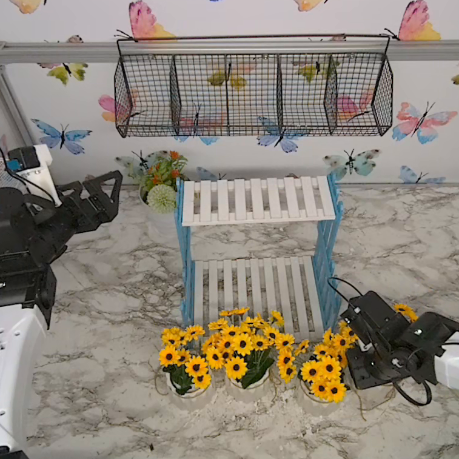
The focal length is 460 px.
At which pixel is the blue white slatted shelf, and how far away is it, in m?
(269, 247), 1.114 m
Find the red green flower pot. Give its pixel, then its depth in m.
(157, 193), 0.993 m
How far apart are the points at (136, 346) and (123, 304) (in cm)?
10.7
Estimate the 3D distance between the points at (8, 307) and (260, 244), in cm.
66.8
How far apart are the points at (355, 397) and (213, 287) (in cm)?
36.9
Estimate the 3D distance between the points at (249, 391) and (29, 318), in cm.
44.0
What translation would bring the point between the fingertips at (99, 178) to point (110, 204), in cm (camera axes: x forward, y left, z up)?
-5.5, -3.5, -4.5
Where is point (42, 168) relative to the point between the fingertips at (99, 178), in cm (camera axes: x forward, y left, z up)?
-10.0, 4.8, 0.3
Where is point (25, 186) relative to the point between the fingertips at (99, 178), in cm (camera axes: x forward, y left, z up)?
-11.4, 6.6, -2.4
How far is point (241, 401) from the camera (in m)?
0.877
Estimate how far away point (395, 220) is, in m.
1.166
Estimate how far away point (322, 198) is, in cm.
83.1
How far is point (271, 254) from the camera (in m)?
1.100
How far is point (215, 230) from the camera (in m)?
1.148
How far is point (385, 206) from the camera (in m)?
1.197
